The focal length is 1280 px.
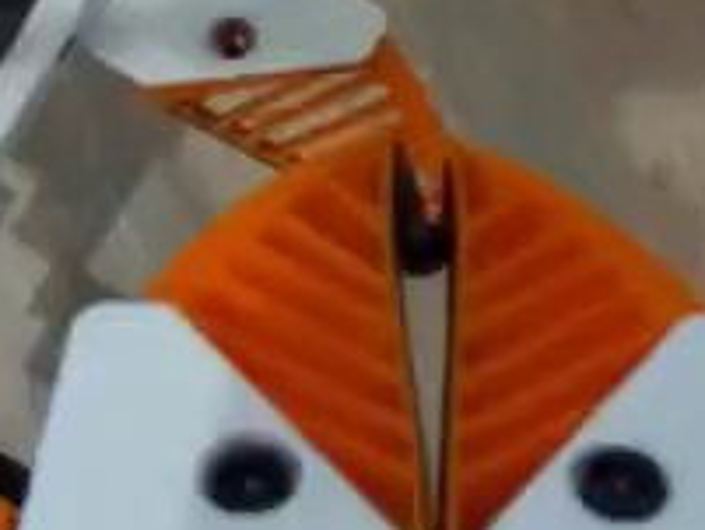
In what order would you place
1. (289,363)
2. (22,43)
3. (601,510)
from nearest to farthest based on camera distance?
(601,510) < (289,363) < (22,43)

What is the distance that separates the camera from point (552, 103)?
439 millimetres

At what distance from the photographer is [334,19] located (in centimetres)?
26.4

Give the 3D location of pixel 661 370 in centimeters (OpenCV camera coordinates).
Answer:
(3.6, 1.2, 14.9)

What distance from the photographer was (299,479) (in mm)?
139

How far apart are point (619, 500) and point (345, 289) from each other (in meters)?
0.052

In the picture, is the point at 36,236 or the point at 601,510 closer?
the point at 601,510

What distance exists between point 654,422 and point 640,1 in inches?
12.41

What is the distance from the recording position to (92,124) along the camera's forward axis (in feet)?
1.486

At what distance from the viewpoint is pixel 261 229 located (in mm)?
179

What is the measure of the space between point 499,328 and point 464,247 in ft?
0.050

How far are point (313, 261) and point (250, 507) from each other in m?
0.046

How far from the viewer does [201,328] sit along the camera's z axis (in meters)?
0.167

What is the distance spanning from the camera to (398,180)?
18.7cm

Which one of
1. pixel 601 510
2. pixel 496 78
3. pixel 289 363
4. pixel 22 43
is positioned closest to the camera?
pixel 601 510

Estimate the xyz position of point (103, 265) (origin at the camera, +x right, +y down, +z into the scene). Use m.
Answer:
(-0.089, 0.000, 0.463)

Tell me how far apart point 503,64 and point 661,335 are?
0.290 meters

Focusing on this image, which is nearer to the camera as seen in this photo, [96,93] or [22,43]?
[22,43]

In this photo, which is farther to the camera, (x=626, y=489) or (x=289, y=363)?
(x=289, y=363)

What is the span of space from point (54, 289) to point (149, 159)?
2.31 inches

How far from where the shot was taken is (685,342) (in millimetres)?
153

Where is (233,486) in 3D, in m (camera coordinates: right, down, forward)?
(-0.013, 0.023, 0.140)

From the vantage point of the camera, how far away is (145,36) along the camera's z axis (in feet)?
0.868
